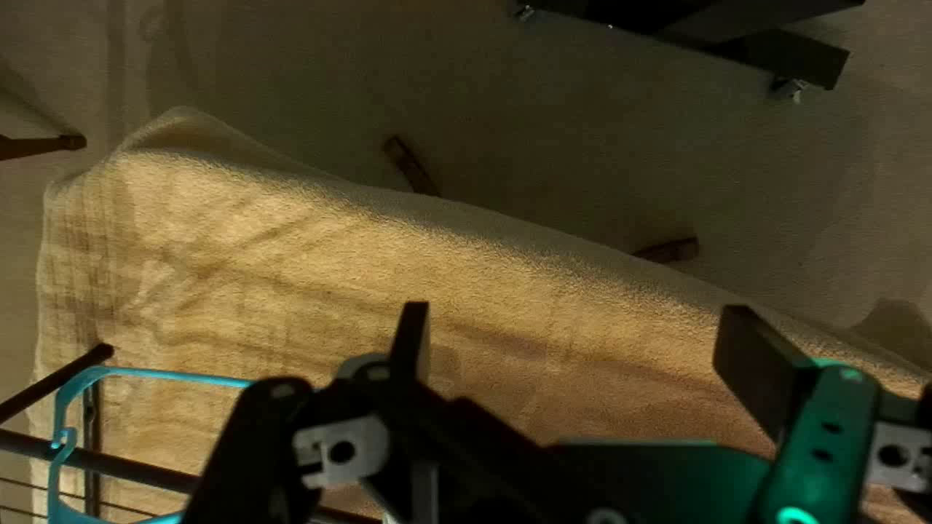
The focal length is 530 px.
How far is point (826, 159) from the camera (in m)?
1.15
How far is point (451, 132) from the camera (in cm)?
122.1
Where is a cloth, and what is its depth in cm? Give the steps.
Pixel: (237, 264)
Edge pixels: (43, 233), (845, 338)
Size in the image = √((845 − 43)² + (338 − 233)²) = 809 px
Actual size ≈ 76.8 cm
Depth = focal length × actual size / size in the image = 530 × 76.8 / 809 = 50.3 cm
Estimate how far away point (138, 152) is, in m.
0.50
